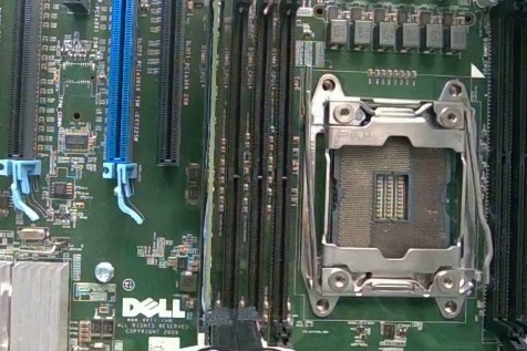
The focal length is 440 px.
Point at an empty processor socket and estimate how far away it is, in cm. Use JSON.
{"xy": [395, 182], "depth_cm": 18.8}
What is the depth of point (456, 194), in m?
0.190
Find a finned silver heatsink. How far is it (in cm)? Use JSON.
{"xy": [9, 312], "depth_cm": 17.7}
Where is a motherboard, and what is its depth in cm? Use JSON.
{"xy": [79, 220], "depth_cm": 18.7}
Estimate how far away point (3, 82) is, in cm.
18.8
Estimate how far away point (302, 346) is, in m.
0.188
